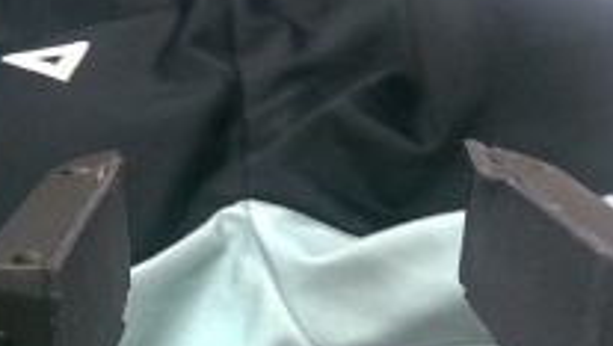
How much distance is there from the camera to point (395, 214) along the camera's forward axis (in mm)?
164

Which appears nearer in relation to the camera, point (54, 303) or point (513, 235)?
point (54, 303)

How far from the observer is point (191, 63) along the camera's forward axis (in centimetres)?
19.0

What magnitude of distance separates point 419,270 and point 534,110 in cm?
6.9

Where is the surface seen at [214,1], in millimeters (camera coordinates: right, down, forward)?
(-30, -54, 206)

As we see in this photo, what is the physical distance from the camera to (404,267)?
12.9 cm

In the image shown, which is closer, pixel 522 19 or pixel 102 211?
pixel 102 211

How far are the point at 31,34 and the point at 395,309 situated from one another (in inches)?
5.89

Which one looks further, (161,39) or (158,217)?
(161,39)

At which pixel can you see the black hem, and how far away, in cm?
(365, 137), 17.1 cm

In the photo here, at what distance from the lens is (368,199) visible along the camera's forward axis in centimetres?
16.5

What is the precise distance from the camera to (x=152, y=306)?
0.472ft

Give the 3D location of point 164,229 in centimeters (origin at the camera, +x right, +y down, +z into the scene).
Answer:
(-3.6, 1.4, 16.0)

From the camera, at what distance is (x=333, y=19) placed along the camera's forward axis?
0.645ft

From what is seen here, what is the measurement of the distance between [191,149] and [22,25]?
0.270ft

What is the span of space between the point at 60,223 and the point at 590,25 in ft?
0.504

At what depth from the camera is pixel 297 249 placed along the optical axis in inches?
5.85

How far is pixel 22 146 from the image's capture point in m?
0.173
